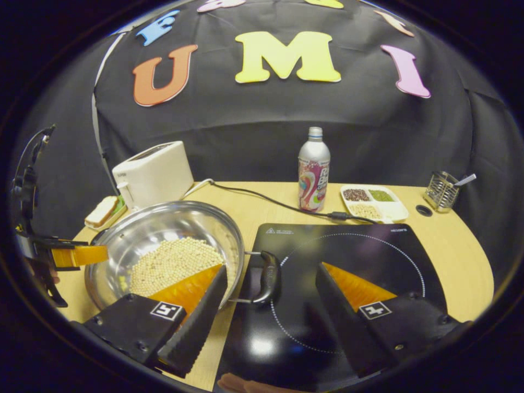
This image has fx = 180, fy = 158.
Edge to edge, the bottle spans 6 centimetres.
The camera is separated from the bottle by 33 centimetres.
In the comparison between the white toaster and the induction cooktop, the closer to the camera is the induction cooktop.
